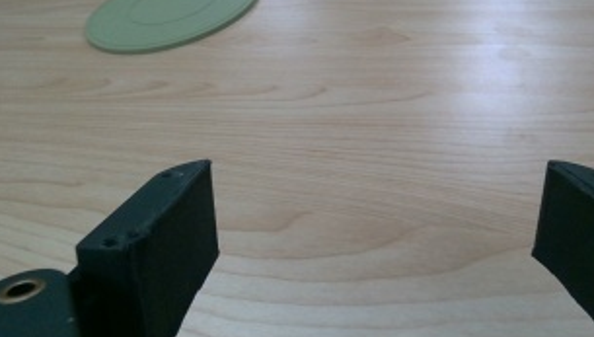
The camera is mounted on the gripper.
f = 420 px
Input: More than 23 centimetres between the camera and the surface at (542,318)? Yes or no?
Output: No
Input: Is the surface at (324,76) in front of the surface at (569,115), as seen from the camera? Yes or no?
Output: No
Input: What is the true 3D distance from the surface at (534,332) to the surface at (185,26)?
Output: 33 centimetres
